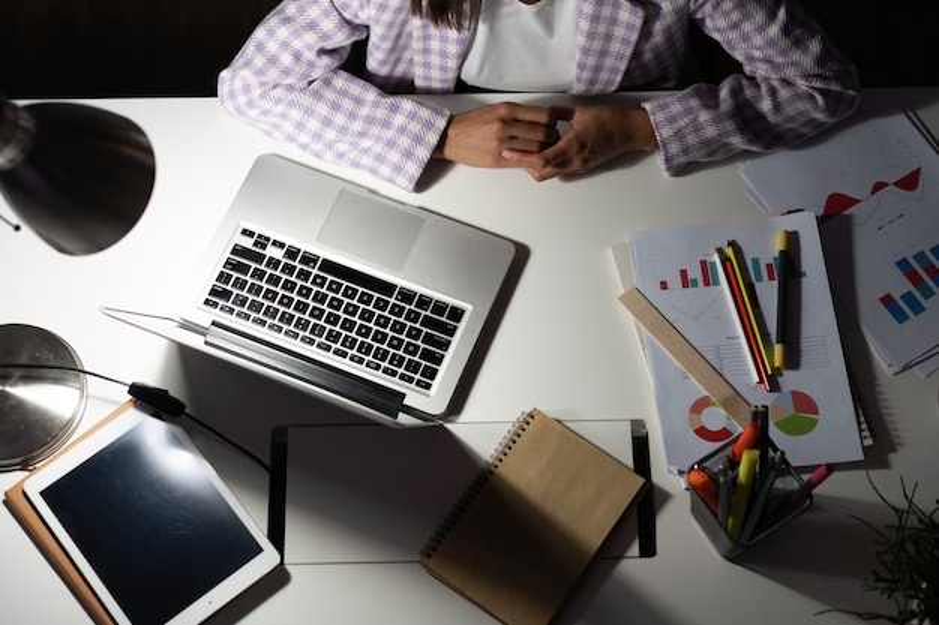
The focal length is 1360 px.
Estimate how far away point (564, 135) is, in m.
1.560
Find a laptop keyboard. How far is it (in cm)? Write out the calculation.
Pixel: (335, 311)
Edge pixels: (221, 269), (449, 349)
Size in pixels = sqrt((449 - 221)**2 + (349 - 269)**2) = 242 px
Physical size ~ 26.6 cm
Depth = focal length * physical size / size in pixels = 1360 * 26.6 / 242 = 149.5 cm
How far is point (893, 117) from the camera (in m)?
1.580
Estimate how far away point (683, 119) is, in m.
1.548
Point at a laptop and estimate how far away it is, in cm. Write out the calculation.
Pixel: (341, 293)
Edge pixels: (107, 308), (488, 316)
Size in pixels = sqrt((488 - 107)**2 + (316 - 308)**2) = 381 px
Physical size ~ 42.1 cm
Depth = focal length * physical size / size in pixels = 1360 * 42.1 / 381 = 150.3 cm
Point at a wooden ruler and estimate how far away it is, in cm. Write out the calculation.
Pixel: (687, 355)
Edge pixels: (626, 293), (749, 421)
Size in pixels = sqrt((749 - 626)**2 + (421 - 293)**2) = 178 px
Physical size ~ 19.3 cm
Depth = focal length * physical size / size in pixels = 1360 * 19.3 / 178 = 147.5 cm
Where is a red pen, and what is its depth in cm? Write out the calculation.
Pixel: (743, 316)
Edge pixels: (720, 248), (767, 391)
Size in pixels = sqrt((767 - 720)**2 + (391 - 248)**2) = 151 px
Physical size ~ 16.5 cm
Depth = focal length * physical size / size in pixels = 1360 * 16.5 / 151 = 148.6 cm
